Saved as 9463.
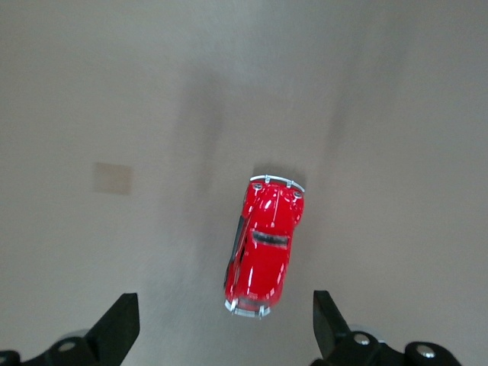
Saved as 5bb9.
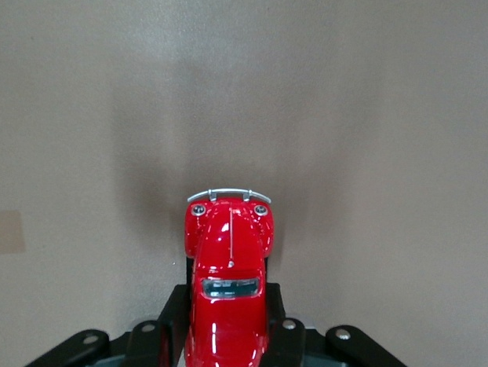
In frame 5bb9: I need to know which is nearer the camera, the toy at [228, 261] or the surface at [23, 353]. The toy at [228, 261]
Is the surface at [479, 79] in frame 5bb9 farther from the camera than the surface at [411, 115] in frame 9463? No
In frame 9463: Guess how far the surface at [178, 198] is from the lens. Approx. 23.2 centimetres
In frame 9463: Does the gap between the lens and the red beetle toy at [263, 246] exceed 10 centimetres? Yes
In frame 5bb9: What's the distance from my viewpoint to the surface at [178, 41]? Approx. 15.2 centimetres
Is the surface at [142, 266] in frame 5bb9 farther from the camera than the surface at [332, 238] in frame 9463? No
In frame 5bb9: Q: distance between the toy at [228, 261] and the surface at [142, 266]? Approx. 6.1 centimetres
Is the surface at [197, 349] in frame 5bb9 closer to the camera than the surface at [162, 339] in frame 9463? Yes
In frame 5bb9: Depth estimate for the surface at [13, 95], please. Approx. 14.9 centimetres
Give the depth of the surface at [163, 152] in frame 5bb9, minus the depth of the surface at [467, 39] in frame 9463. -5.8 centimetres
